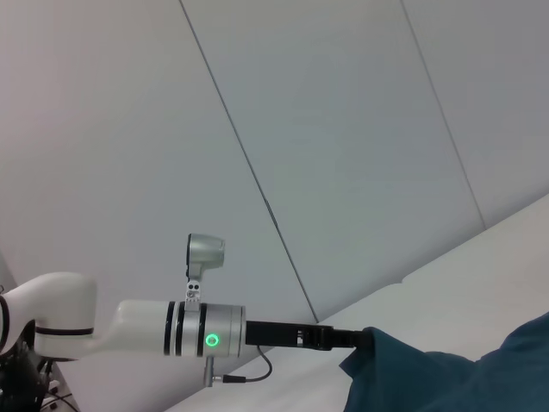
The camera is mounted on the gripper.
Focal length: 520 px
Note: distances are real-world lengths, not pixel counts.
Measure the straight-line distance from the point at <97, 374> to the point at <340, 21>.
0.697 meters
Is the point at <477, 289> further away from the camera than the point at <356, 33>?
nope
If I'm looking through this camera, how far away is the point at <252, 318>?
0.877 meters
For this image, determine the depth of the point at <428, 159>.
0.965 meters
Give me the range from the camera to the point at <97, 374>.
0.809 meters
